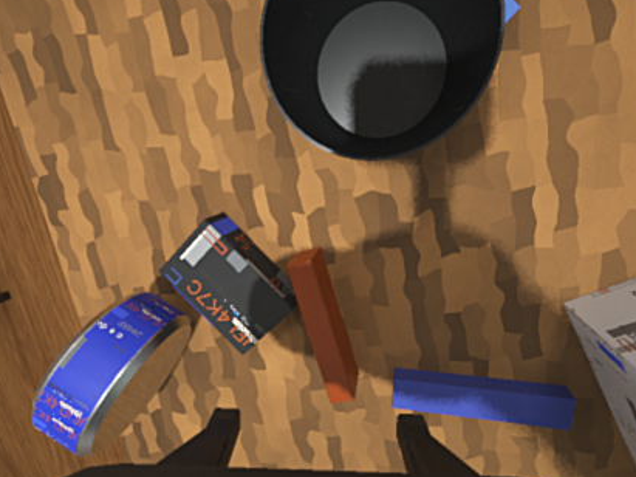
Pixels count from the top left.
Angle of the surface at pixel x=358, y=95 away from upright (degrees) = 90
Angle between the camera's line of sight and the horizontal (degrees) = 73
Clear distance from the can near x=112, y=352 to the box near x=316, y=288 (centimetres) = 6.9
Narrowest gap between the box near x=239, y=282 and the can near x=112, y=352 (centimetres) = 0.9
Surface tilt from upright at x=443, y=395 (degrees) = 90
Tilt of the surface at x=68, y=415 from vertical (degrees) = 83
